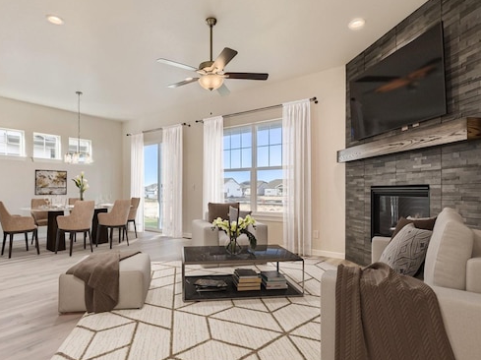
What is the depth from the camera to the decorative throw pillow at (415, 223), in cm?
221.2
